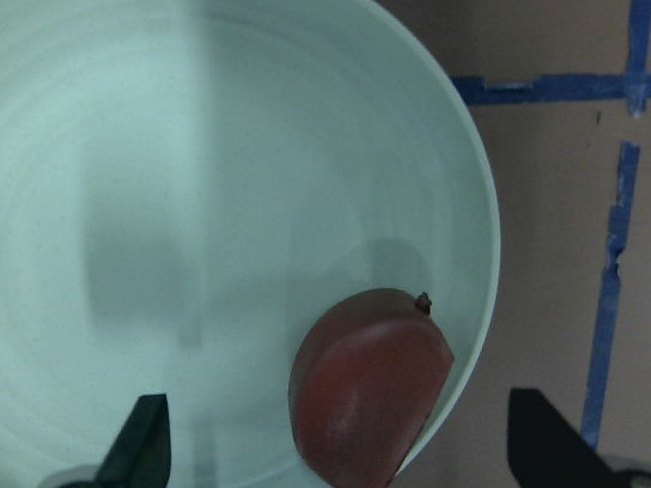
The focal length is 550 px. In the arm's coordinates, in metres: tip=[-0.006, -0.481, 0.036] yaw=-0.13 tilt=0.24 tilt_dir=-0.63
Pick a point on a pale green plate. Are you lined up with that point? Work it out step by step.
Pale green plate: at (177, 142)
Spot straight below the gripper: (323, 384)
Error right in the image ≈ -0.040 m
Error up in the image ≈ 0.073 m
Image right, in the arm's axes = (cos(yaw), sin(yaw)) = (cos(-0.13), sin(-0.13)) = (0.992, -0.130)
Image up, in the arm's axes = (-sin(yaw), cos(yaw)) = (0.130, 0.992)
Move = error right × image right + error up × image up = -0.040 × (0.992, -0.130) + 0.073 × (0.130, 0.992) = (-0.030, 0.078) m
Goal = tip + move = (-0.006, -0.481) + (-0.030, 0.078) = (-0.036, -0.403) m
Length of the move = √((-0.030)² + 0.078²) = 0.084 m
Lined up (within 0.02 m)? 0.084 ≥ 0.02, so no
